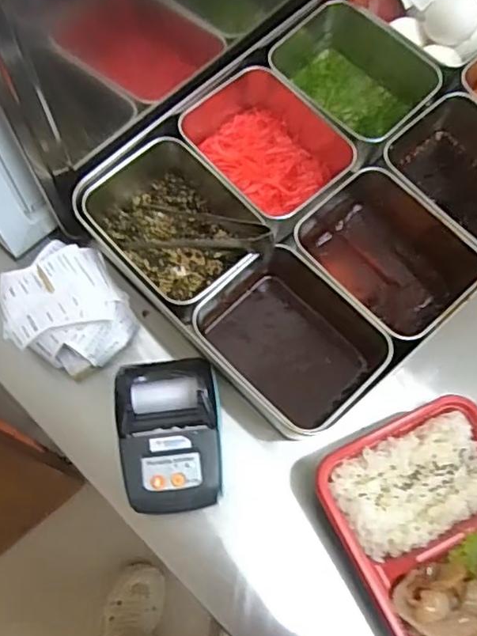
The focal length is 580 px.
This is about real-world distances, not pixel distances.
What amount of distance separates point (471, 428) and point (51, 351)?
33.2 cm

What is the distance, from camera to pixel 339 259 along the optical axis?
537 millimetres

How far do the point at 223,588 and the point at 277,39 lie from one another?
0.463 meters

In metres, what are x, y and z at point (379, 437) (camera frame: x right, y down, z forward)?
(0.106, 0.091, 0.439)

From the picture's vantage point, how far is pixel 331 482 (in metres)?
0.431

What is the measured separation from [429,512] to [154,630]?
862 millimetres

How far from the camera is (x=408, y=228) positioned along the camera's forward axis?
526 mm

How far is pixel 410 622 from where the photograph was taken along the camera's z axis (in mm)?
417

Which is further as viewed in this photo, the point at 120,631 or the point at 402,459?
the point at 120,631

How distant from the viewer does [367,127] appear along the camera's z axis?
56.4cm

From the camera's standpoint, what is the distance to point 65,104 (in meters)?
0.541

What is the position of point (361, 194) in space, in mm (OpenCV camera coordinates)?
(107, -107, 529)

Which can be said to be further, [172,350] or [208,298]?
[172,350]

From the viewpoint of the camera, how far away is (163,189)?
53.8 centimetres

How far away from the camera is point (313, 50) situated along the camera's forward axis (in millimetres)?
596

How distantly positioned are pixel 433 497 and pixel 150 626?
86.4 cm

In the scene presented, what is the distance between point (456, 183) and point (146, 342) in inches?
12.51

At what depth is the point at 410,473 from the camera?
434mm

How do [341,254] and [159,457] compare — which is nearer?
[159,457]

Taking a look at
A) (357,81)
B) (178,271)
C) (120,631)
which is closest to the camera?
(178,271)

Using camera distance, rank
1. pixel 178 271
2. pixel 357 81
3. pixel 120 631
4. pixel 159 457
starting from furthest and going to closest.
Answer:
1. pixel 120 631
2. pixel 357 81
3. pixel 178 271
4. pixel 159 457

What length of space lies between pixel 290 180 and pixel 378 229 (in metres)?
0.092

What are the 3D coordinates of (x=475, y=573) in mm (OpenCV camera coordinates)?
(178, 192, 429)
